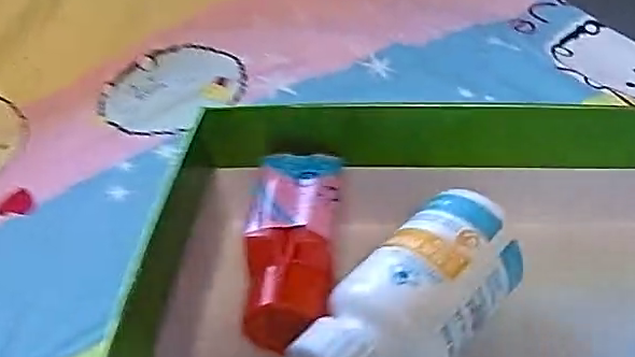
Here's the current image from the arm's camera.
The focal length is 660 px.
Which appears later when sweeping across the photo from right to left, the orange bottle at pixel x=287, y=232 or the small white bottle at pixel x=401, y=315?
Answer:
the orange bottle
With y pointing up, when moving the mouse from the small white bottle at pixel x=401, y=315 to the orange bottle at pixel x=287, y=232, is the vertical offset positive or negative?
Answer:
positive
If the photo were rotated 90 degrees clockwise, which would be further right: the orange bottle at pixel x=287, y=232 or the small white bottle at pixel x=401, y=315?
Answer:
the orange bottle
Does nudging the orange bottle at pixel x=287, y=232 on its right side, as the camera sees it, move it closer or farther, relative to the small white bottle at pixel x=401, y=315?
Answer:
farther
